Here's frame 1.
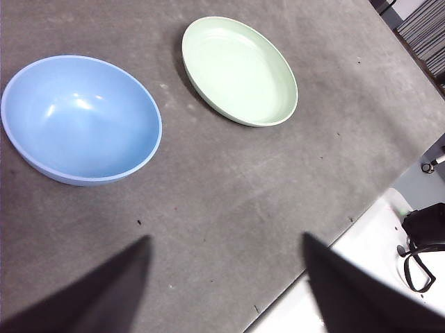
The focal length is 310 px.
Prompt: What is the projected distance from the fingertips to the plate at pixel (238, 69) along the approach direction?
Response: Approximately 0.418m.

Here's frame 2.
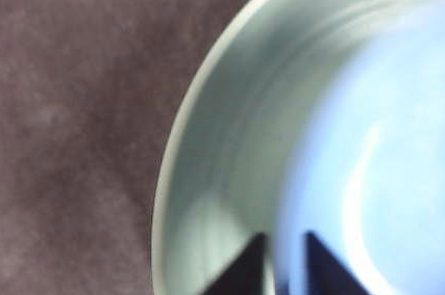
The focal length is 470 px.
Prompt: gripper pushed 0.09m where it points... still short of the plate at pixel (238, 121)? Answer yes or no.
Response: No.

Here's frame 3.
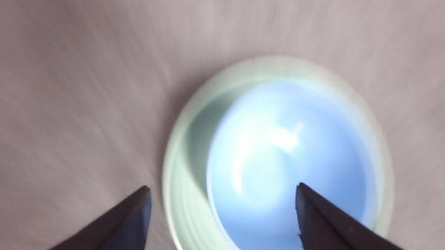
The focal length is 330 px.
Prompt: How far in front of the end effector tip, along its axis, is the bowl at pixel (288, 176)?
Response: Approximately 0.167m.

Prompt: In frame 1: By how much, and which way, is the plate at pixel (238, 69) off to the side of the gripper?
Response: 0.017m right.

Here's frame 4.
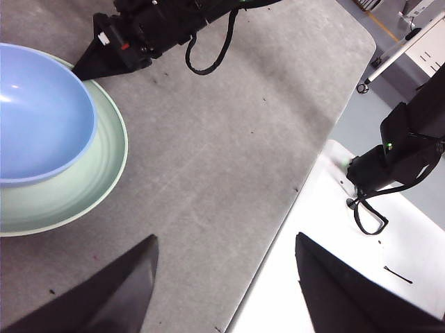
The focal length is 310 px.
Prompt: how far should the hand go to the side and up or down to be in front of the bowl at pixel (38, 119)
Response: 0.185m left, 0.006m up.

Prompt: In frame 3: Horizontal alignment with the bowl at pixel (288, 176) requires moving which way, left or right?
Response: Right.

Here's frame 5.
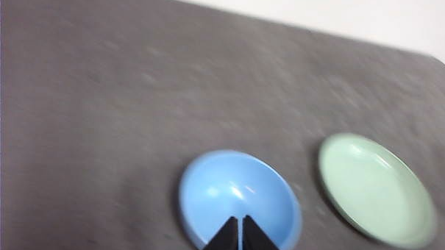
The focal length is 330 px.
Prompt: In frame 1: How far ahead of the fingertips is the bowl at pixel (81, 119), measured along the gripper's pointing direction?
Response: Approximately 0.223m.

